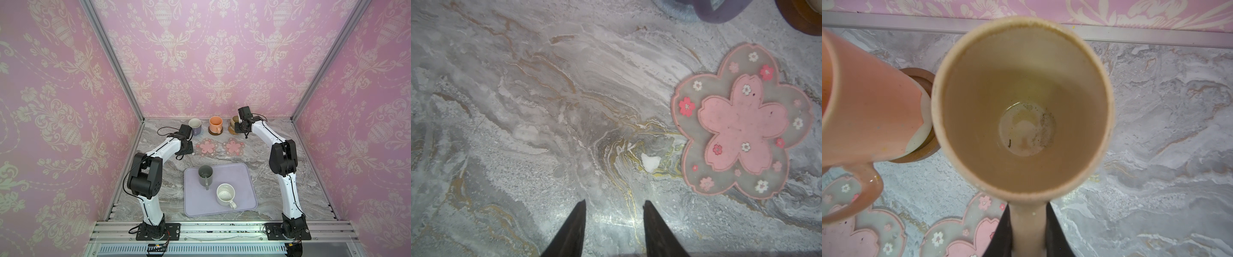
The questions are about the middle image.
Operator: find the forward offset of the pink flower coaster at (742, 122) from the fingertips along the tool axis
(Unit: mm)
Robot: 76
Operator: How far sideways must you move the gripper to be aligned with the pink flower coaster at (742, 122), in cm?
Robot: right 13.8
